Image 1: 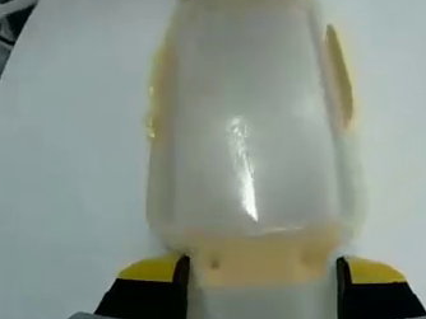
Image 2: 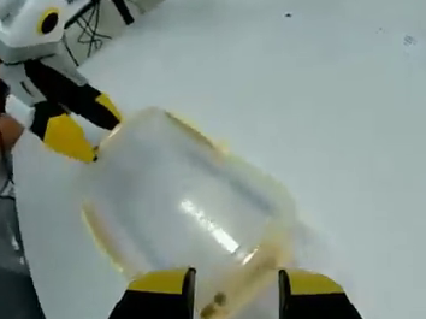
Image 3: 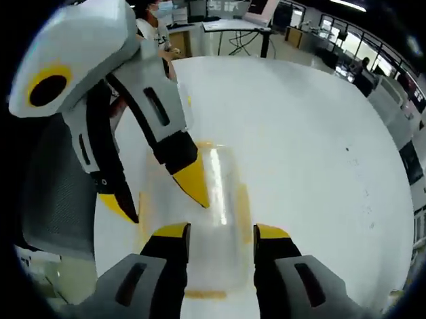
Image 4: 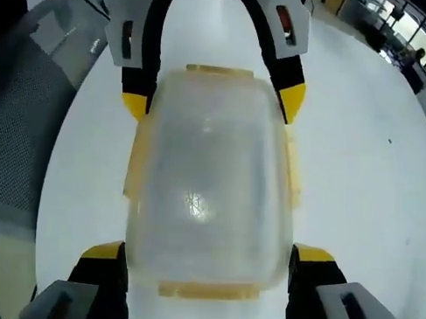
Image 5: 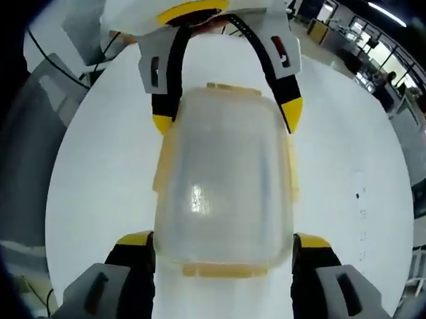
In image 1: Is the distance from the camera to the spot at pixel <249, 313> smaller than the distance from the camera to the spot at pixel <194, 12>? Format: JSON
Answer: {"estimate": true}
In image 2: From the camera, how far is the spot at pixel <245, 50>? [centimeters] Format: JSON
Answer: {"estimate_cm": 36.3}
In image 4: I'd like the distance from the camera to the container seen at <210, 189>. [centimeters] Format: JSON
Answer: {"estimate_cm": 17.8}
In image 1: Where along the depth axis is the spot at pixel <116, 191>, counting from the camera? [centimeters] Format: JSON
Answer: {"estimate_cm": 14.7}
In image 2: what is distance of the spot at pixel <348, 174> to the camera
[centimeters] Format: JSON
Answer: {"estimate_cm": 20.3}
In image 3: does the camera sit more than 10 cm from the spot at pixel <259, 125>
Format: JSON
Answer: {"estimate": true}
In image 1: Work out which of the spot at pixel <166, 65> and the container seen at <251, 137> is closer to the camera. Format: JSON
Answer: {"estimate": "container seen at <251, 137>"}
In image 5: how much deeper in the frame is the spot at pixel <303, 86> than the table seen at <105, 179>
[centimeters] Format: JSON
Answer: {"estimate_cm": 11.5}
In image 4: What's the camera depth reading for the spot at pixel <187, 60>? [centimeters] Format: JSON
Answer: {"estimate_cm": 25.7}
